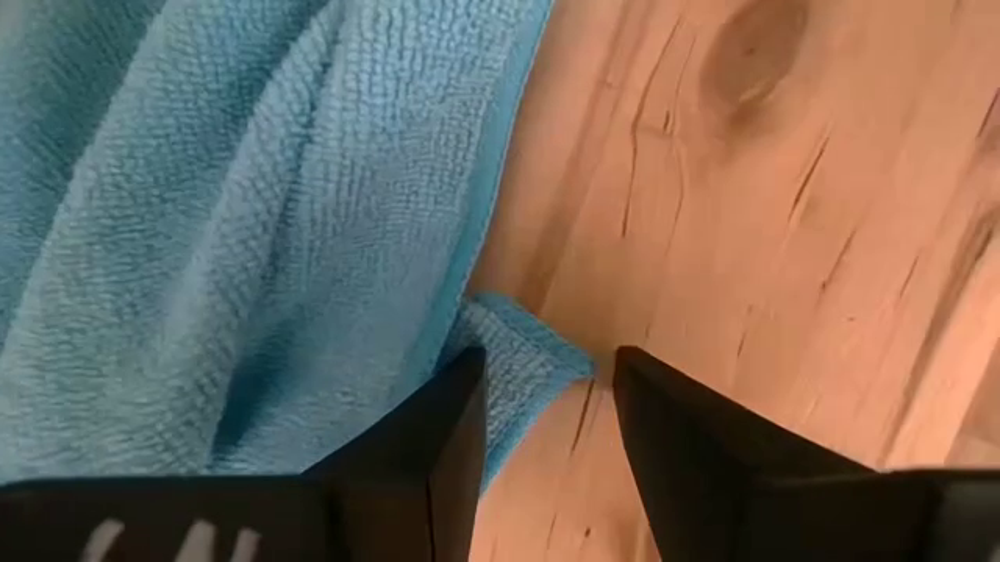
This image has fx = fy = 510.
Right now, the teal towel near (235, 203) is 73mm from the gripper tips.
